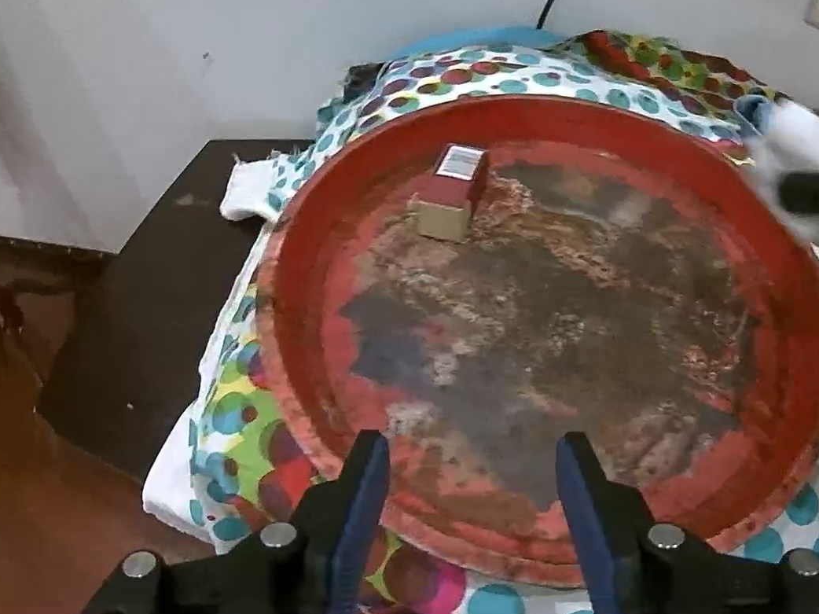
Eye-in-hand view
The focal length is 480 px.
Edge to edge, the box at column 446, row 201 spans 34 millimetres.
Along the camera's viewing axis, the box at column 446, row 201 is 280 millimetres out.
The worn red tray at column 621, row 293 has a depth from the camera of 275 millimetres.
